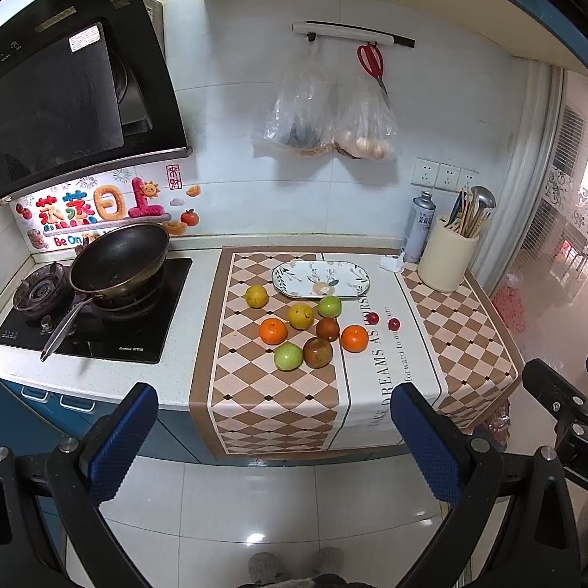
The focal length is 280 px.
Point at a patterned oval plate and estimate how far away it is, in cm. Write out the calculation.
Pixel: (307, 279)
Opposite edges: (271, 278), (369, 281)
Apparent span = √((369 - 271)² + (281 - 278)²) = 98 px
True span ≈ 28.1 cm
Distance = focal length · true span / apparent span = 280 · 28.1 / 98 = 80.3 cm
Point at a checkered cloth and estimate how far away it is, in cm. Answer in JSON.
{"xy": [263, 409], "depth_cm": 54.3}
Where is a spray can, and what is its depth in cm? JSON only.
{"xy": [422, 206], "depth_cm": 74.8}
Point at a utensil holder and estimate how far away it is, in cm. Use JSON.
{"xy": [448, 252], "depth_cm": 68.9}
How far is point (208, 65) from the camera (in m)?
0.531
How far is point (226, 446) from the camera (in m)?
0.670
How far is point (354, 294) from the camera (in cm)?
74.7
